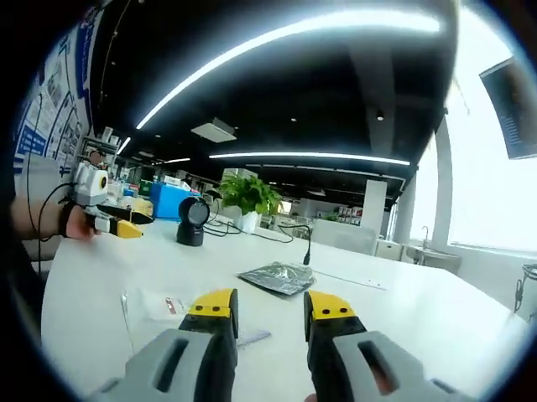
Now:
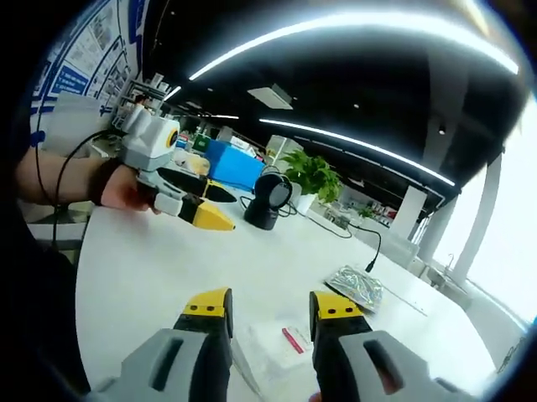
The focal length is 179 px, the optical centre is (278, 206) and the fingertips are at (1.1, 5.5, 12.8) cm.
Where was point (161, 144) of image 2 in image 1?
[96, 186]
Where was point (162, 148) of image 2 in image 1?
[97, 189]
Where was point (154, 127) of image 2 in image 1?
[91, 175]
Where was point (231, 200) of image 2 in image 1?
[150, 221]
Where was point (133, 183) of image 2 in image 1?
[84, 216]
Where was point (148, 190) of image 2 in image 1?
[91, 218]
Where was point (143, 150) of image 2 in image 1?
[86, 192]
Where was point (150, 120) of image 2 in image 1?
[88, 169]
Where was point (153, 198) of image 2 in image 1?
[94, 222]
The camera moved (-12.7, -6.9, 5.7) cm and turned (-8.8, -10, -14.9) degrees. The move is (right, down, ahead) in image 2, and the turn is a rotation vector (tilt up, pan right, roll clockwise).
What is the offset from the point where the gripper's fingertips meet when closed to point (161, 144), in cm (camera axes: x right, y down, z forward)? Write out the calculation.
In image 1: (96, 186)
Lens distortion: too large to triangulate
Depth by eye ≈ 16.4 cm
Right of the camera ≈ -13.5 cm
Down from the camera ≈ -7.2 cm
From the fingertips = (right, down, depth) − fingertips = (-13.5, -7.2, 16.4) − (1.1, 5.5, 12.8) = (-14.6, -12.7, 3.6) cm
If I closed now, would that point be between the fingertips? no
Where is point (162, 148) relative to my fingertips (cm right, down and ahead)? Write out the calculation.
In image 1: (97, 189)
Lens distortion: too large to triangulate
Depth by eye ≈ 17.1 cm
Right of the camera ≈ -13.9 cm
Down from the camera ≈ -6.9 cm
From the fingertips = (right, down, depth) − fingertips = (-13.9, -6.9, 17.1) − (1.1, 5.5, 12.8) = (-15.0, -12.4, 4.3) cm
If I closed now, would that point be between the fingertips? no
